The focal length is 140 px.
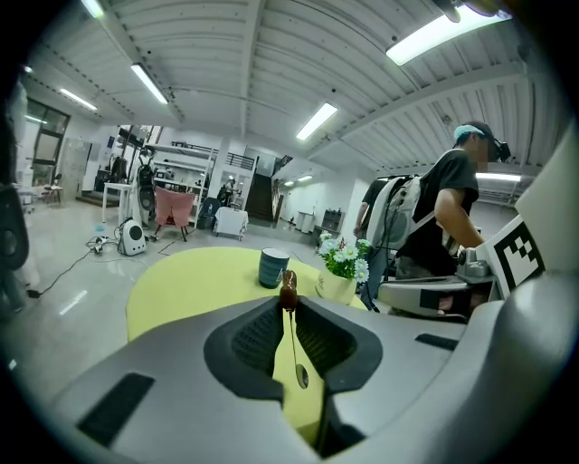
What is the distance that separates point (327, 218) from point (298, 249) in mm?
1671

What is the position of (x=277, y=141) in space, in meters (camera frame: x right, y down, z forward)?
(-0.397, -2.886, 3.967)

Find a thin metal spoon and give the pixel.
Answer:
(289,292)

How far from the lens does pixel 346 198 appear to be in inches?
163.01

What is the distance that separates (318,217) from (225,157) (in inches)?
150.80

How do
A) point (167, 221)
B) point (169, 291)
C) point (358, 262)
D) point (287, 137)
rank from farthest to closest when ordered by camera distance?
point (287, 137)
point (167, 221)
point (358, 262)
point (169, 291)

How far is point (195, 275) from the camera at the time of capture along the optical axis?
1.056 feet

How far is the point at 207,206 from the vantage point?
3.301 m

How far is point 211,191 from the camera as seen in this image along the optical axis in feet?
11.645

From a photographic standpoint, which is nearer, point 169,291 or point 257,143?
point 169,291

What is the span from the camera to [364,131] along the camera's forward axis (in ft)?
7.840

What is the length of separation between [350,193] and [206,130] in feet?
15.828

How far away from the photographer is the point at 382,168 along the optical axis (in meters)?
3.664

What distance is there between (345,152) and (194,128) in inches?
180.84

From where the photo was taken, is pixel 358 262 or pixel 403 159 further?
pixel 403 159

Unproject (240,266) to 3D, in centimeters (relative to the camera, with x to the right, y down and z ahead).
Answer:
(-17.2, 12.5, 45.5)

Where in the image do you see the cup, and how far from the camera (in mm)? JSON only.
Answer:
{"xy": [272, 266], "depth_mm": 350}

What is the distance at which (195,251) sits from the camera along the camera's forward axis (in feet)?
1.483

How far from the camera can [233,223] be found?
119.84 inches
